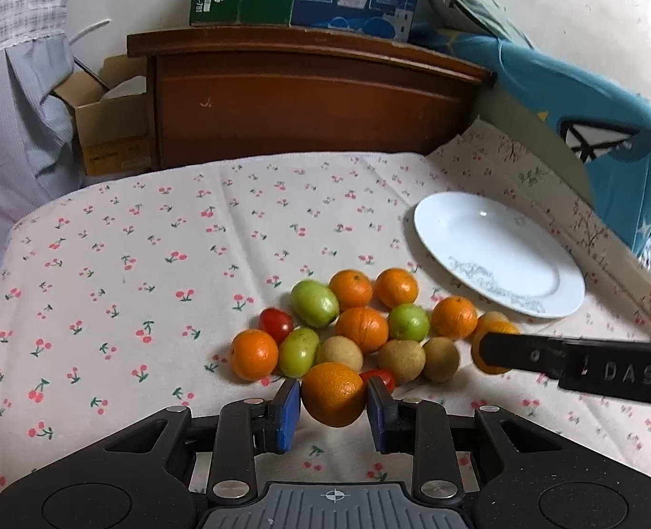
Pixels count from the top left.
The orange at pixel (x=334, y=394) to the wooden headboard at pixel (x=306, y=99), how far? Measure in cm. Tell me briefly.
Roughly 38.5 cm in a straight line.

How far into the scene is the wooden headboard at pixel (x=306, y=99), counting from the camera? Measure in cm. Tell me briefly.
It's roughly 41.5 cm from the lens.

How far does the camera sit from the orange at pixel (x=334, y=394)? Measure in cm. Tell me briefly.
Estimated at 13.2 cm.

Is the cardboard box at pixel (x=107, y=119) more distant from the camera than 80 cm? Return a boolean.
false

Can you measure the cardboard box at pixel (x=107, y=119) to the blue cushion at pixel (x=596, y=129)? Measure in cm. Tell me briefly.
About 66.2 cm, straight-line.

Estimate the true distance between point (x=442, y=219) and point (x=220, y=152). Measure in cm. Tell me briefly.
It's about 28.3 cm.

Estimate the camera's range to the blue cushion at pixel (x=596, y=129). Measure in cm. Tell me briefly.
I'd estimate 29.5 cm.

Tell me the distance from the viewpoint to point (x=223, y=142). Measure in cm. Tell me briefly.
Close to 42.1 cm.

